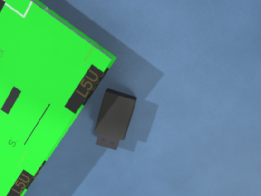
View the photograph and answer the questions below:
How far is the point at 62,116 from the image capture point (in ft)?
0.407

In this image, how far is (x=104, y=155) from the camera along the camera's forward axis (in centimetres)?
14.8

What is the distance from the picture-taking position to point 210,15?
4.80 inches

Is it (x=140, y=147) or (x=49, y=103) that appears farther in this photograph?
(x=140, y=147)

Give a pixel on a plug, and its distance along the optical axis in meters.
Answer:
(114, 118), 0.131 meters

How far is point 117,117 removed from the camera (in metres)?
0.131

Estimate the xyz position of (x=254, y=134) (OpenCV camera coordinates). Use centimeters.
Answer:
(7.8, 2.3, 13.6)

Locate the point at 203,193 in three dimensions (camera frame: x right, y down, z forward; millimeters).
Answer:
(50, 66, 149)

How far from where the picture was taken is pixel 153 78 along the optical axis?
133 mm

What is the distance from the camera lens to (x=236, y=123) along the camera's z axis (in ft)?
0.443

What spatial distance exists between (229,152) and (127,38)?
0.096 meters

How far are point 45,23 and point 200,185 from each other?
0.137 m

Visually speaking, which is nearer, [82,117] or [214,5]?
[214,5]

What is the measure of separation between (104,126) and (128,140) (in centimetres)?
2.1

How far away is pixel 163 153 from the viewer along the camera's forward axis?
144 millimetres

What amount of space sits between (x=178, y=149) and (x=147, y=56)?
0.207ft

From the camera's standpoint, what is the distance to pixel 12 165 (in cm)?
13.5
